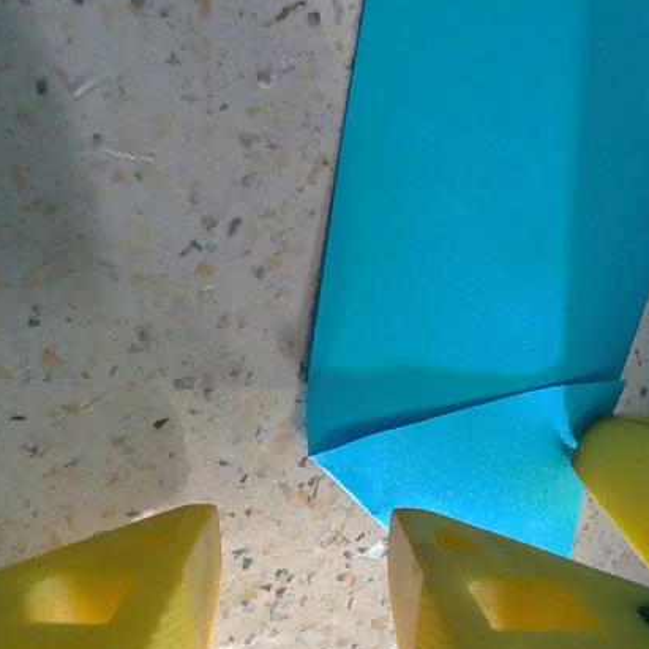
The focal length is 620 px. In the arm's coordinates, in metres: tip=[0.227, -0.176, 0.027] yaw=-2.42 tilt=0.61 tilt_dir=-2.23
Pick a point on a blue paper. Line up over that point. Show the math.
Blue paper: at (532, 79)
Where the gripper would land: (246, 481)
Error right in the picture ~ 0.062 m
Error up in the picture ~ 0.066 m
Picture right, in the arm's axes = (cos(yaw), sin(yaw)) = (cos(-2.42), sin(-2.42)) = (-0.751, -0.661)
Picture up, in the arm's axes = (-sin(yaw), cos(yaw)) = (0.661, -0.751)
Move = error right * picture right + error up * picture up = 0.062 * (-0.751, -0.661) + 0.066 * (0.661, -0.751) = (-0.003, -0.091) m
Goal = tip + move = (0.227, -0.176) + (-0.003, -0.091) = (0.224, -0.267) m
Length of the move = sqrt((-0.003)**2 + (-0.091)**2) = 0.091 m
Already lined up (within 0.02 m)? 0.091 >= 0.02, so no
